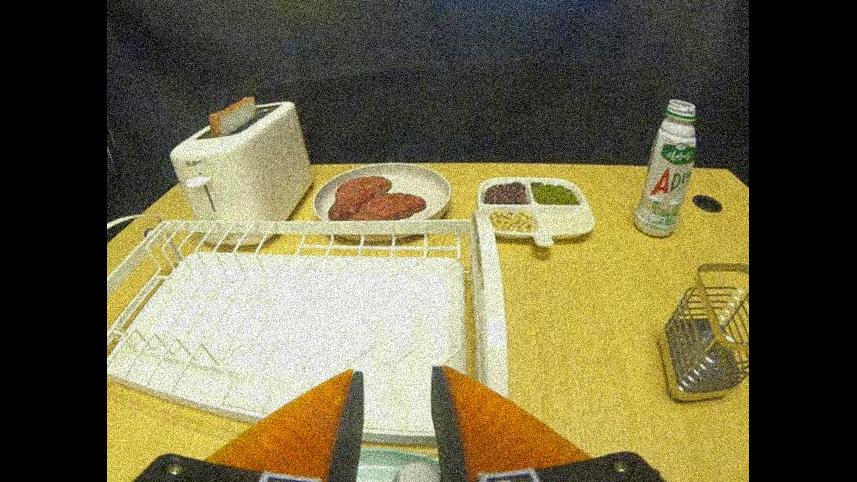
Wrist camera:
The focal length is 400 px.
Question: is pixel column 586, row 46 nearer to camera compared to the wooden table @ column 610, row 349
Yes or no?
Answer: No.

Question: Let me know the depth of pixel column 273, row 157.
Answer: 50.1 cm.

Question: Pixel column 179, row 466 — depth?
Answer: 6.3 cm.

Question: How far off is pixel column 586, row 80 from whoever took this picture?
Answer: 70.0 cm.

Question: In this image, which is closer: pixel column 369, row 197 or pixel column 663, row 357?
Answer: Pixel column 663, row 357.

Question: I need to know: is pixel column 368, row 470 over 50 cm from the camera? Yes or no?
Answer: No.

